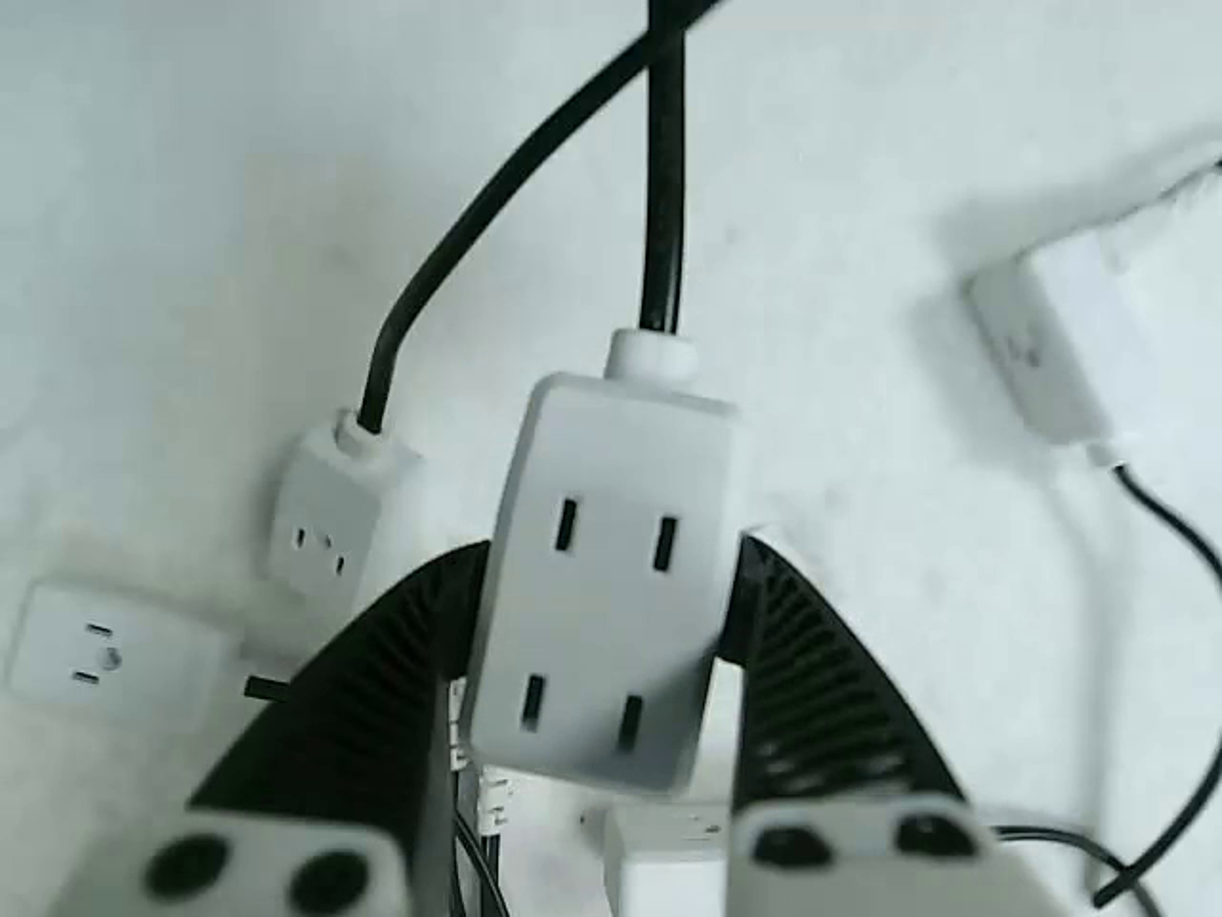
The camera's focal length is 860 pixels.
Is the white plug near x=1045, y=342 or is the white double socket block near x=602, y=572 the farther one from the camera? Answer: white plug
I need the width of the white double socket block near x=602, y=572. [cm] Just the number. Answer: 3.3
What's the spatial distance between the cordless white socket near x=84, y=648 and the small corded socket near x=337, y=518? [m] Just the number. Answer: 0.069
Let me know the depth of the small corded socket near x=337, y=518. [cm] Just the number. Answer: 21.4
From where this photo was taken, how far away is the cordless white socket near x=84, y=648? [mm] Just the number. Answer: 213
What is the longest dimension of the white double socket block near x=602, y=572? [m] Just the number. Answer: 0.062
